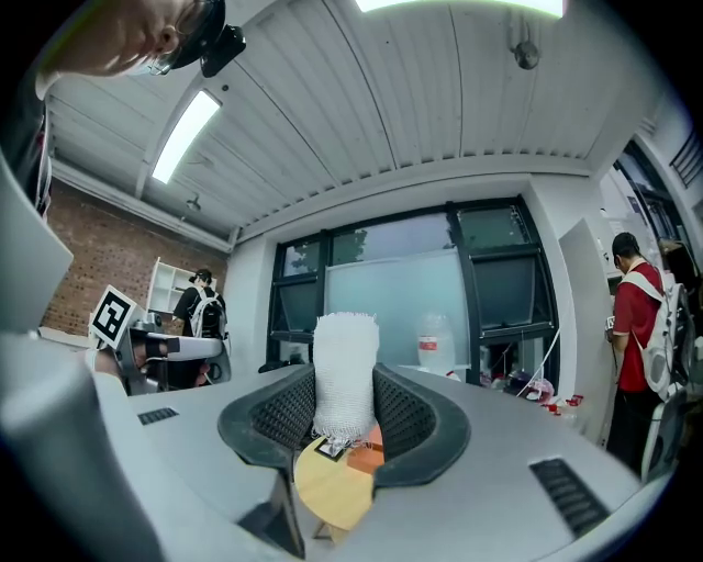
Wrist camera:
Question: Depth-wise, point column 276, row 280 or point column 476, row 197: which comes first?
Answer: Point column 476, row 197

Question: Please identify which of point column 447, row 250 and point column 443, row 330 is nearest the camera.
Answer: Point column 443, row 330

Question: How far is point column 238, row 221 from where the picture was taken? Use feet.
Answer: 8.0 ft

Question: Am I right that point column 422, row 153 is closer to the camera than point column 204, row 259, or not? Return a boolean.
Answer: True

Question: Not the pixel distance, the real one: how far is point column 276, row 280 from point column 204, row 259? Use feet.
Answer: 4.8 ft

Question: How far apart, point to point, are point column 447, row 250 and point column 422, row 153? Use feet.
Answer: 3.5 ft

